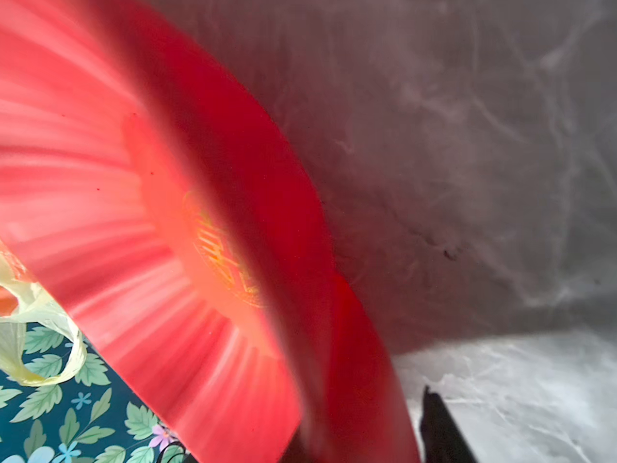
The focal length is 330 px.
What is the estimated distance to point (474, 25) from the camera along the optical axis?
5.6 cm

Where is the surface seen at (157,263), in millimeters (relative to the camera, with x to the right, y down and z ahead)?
(-80, 16, 200)

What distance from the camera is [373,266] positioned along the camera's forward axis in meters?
0.109

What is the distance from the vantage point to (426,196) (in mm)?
82

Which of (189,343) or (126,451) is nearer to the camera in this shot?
(189,343)

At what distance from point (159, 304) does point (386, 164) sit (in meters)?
0.168

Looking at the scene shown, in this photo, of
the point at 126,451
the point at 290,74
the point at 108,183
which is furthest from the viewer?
the point at 126,451

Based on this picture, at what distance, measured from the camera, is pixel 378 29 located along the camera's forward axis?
6.9cm

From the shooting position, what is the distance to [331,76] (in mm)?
83

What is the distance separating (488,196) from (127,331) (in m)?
0.206

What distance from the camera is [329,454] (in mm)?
68

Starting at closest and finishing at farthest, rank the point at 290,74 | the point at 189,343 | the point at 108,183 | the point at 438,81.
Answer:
the point at 438,81 < the point at 290,74 < the point at 108,183 < the point at 189,343

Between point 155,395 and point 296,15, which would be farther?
point 155,395

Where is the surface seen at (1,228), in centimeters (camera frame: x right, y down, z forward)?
(-14.3, -0.2, 18.9)

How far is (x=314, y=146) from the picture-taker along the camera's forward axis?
0.323ft

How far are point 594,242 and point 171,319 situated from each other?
20.5cm

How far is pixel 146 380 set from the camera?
0.681ft

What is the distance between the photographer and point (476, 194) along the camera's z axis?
0.073 meters

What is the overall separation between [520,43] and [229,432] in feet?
0.696

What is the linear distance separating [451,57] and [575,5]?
2.2 cm

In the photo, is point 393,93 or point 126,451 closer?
point 393,93

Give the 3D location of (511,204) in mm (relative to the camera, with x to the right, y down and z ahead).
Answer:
(47, -6, 68)
